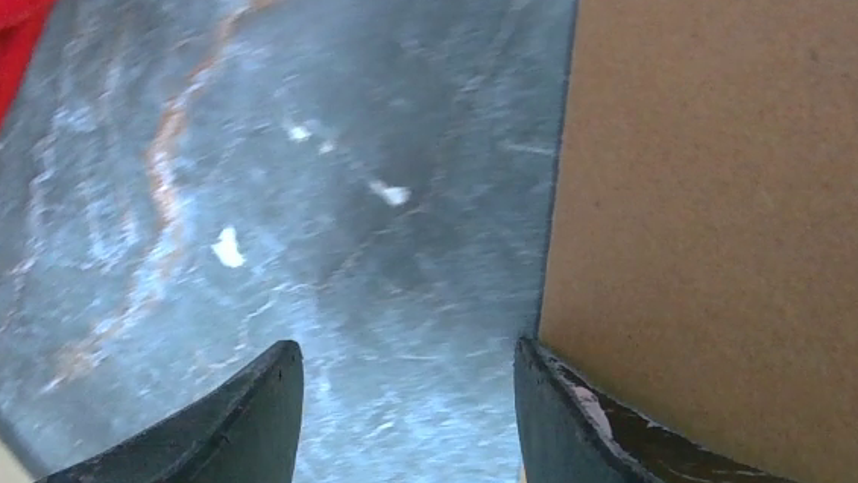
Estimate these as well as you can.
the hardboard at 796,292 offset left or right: Right by 7.3 cm
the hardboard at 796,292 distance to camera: 12.3 cm
